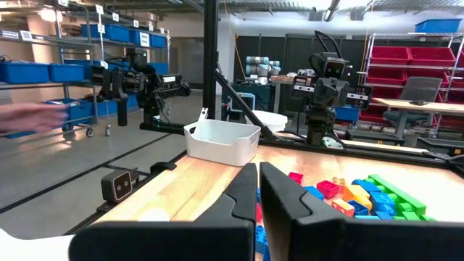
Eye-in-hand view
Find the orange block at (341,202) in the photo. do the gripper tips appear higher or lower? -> higher
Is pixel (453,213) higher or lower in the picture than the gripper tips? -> lower
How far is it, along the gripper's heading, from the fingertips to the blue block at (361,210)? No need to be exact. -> 0.24 m
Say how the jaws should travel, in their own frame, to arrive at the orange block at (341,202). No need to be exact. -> right by 0.17 m, down by 0.20 m, forward by 0.24 m
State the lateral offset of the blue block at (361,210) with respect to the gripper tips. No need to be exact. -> right by 0.21 m
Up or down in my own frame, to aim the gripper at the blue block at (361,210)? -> down
